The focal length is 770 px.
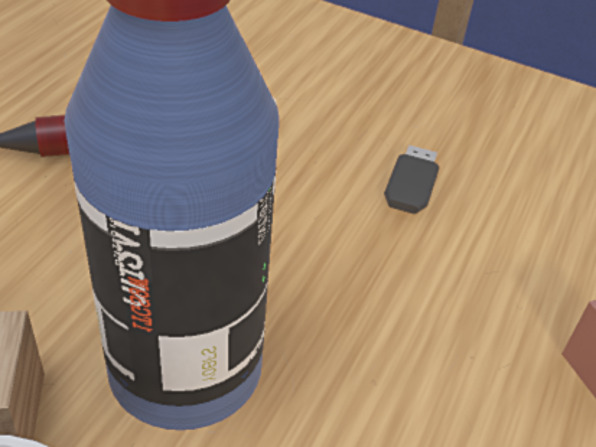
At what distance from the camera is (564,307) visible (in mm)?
315

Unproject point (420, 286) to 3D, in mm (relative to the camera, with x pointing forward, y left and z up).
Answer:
(318, -51, -26)

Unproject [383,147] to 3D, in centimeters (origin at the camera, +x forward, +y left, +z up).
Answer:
(38.2, -4.2, 3.7)

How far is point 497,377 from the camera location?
0.29 m

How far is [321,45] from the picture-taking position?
44.5 centimetres

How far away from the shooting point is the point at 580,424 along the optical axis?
276 mm

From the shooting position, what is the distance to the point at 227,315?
22.8 centimetres

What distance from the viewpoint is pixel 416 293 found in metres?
0.32

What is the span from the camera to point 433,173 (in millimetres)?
360

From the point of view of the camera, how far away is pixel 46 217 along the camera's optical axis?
33.1 cm
